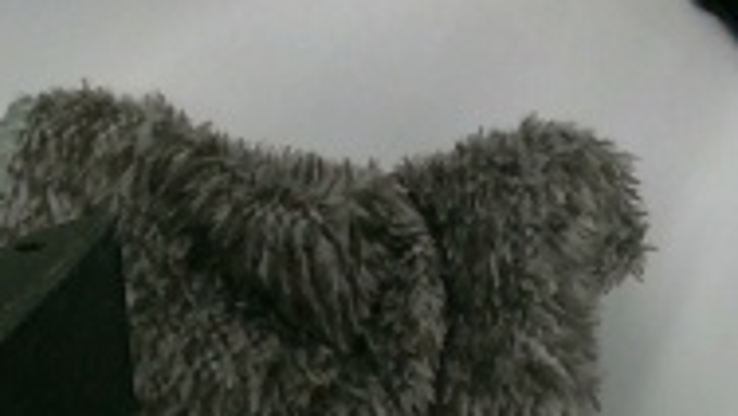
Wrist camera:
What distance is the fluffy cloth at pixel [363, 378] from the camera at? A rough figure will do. 0.12 meters
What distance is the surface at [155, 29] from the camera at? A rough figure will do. 0.19 meters
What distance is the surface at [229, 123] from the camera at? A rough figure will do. 0.18 meters
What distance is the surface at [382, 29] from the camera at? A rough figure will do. 0.19 meters
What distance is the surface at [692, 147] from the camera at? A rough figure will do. 0.18 meters
